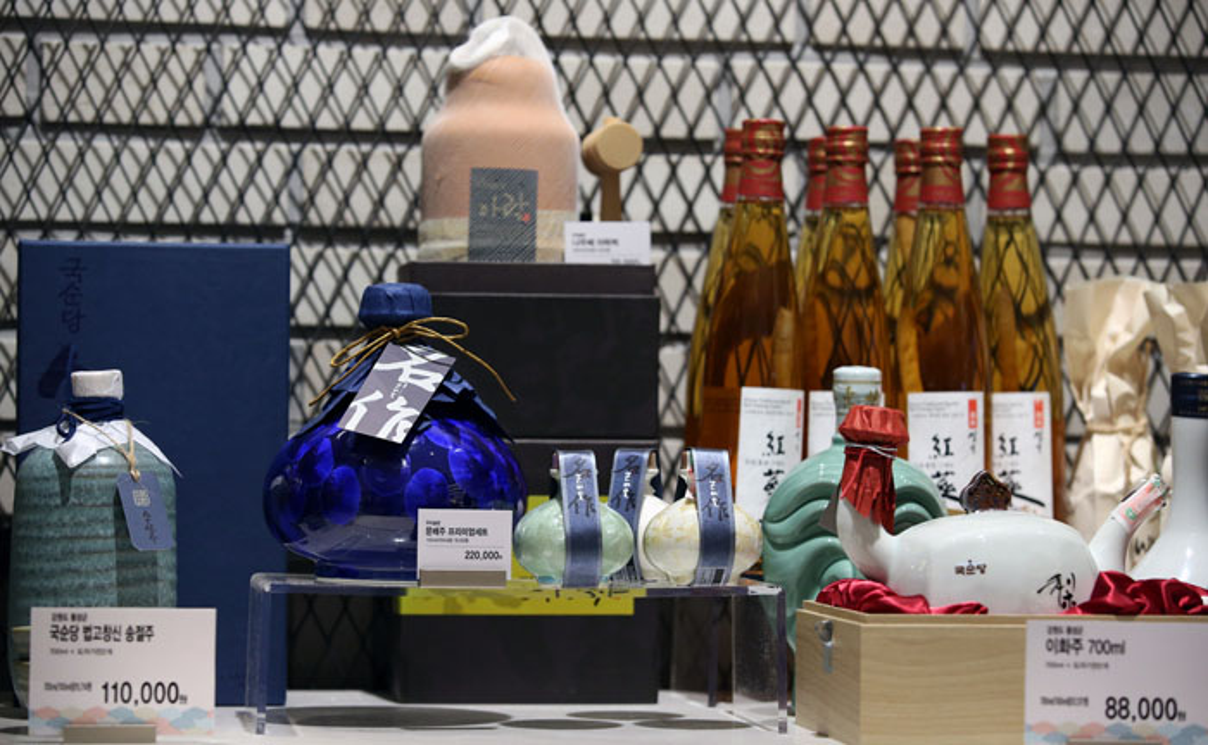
The blue bottle with calligraphy tag @ (389, 447): how wide?

About 0.16 metres.

Compute the real length of the green ceramic bottle with folds @ (811, 494).

About 0.17 metres.

Okay, and how long is the navy blue gift box @ (180, 394)?

About 0.30 metres.

wondering how long the clear acrylic stand @ (742, 609) is

About 0.31 metres.

Quick check: width of the navy blue gift box @ (180, 394)?

About 0.17 metres.

How far is the white ceramic duck figurine @ (994, 552) from me, looking through this camera?

About 1.36 metres.

